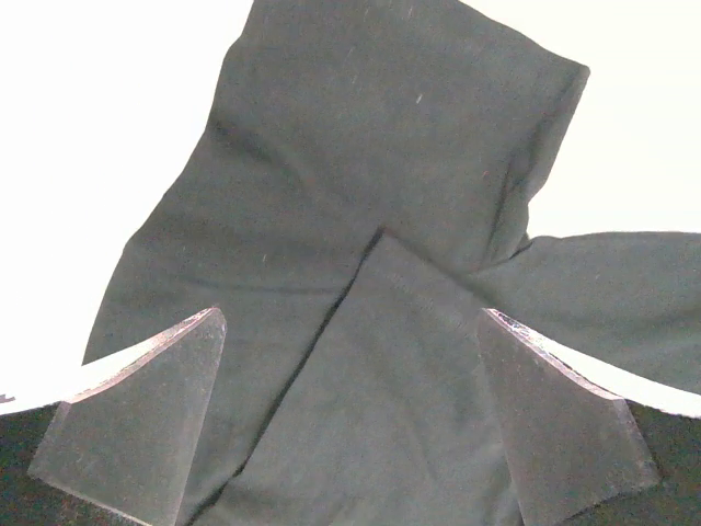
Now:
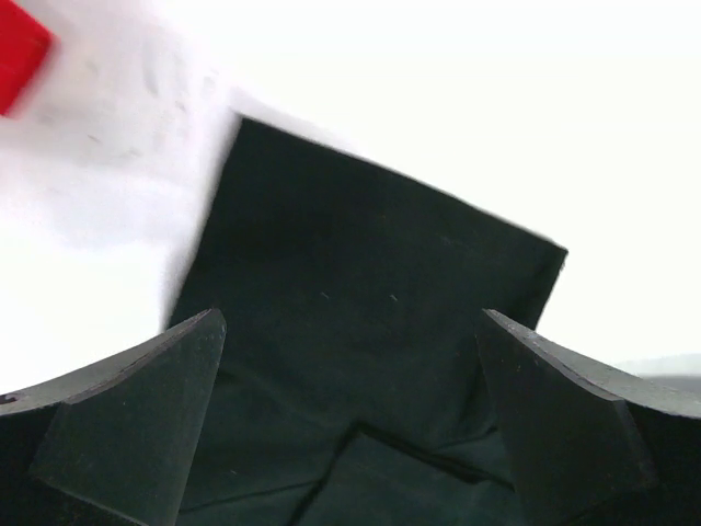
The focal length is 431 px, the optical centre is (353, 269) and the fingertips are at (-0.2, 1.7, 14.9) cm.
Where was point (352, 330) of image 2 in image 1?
[378, 128]
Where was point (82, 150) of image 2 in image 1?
out of view
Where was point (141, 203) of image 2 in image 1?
out of view
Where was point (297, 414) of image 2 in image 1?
[324, 202]
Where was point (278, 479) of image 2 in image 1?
[306, 278]
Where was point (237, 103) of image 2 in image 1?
out of view
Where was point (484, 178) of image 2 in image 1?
out of view
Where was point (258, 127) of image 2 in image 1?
out of view
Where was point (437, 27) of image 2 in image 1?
out of view
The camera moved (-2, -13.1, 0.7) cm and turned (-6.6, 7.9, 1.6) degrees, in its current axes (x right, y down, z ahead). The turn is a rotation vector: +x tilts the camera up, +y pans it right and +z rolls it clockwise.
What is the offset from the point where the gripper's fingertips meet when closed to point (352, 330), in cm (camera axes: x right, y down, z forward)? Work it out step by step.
Match in image 1: (378, 128)
Lens distortion: small
Corrected for the turn = (378, 128) rotated by (6.6, -7.9, -1.6) degrees = (313, 70)
Disparity in y = 70 − 330 = -260 px
Pixels from centre = 70 − 269 = -199 px
Depth = (focal length × move down − pixels from centre × move ahead) / disparity = (431 × (-13.1) − (-199) × 0.7) / (-260) = (-5646.1 − (-139.3)) / (-260) = -5506.8 / (-260) = 21.2 cm
Right of the camera = (x − centre x) × depth / focal length = (352 − 353) × 21.2 / 431 = 0.0 cm
Down from the camera = (y − centre y) × depth / focal length = (330 − 269) × 21.2 / 431 = 3.0 cm
Offset = (right, down, depth) − fingertips = (0.0, 3.0, 21.2) − (-0.2, 1.7, 14.9) = (0.2, 1.3, 6.3) cm
Between the fingers? no
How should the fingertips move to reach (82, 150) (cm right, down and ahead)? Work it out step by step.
Match in image 1: out of view, so can't triangulate
Depth ≈ 16.0 cm
Right of the camera ≈ -10.2 cm
Down from the camera ≈ -4.5 cm
Offset = (right, down, depth) − fingertips = (-10.2, -4.5, 16.0) − (-0.2, 1.7, 14.9) = (-10.0, -6.2, 1.1) cm
Between the fingers? no
